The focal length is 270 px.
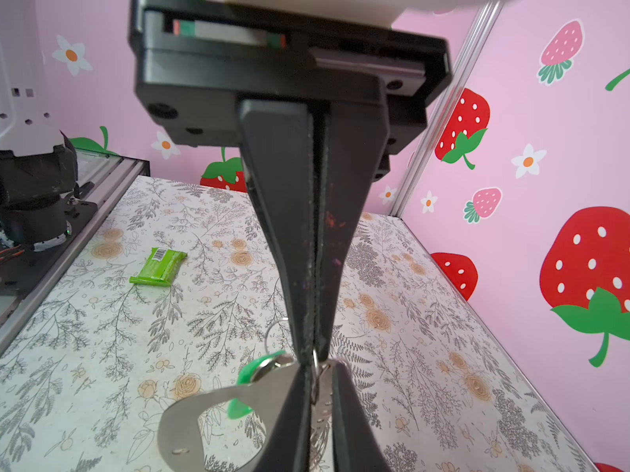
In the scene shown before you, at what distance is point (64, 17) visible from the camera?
1.642 ft

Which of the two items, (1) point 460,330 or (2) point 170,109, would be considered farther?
(1) point 460,330

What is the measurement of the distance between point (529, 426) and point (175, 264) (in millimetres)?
577

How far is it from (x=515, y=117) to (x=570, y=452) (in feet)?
1.824

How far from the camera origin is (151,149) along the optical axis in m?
0.653

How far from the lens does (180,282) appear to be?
41.5 cm

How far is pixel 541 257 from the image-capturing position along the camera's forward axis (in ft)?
1.567

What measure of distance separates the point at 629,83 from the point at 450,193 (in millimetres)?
346

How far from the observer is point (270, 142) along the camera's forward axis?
0.073 metres

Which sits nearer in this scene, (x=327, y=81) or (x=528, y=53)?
(x=327, y=81)

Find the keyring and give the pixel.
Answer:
(193,415)

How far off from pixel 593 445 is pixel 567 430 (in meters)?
0.030

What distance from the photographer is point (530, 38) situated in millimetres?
534

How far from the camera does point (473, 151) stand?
637 mm

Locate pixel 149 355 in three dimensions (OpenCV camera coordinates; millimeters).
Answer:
(-195, 132, 321)

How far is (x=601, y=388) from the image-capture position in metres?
0.386

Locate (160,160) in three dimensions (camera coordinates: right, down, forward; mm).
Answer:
(-388, -179, 672)

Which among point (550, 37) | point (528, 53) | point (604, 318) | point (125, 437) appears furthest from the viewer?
point (528, 53)
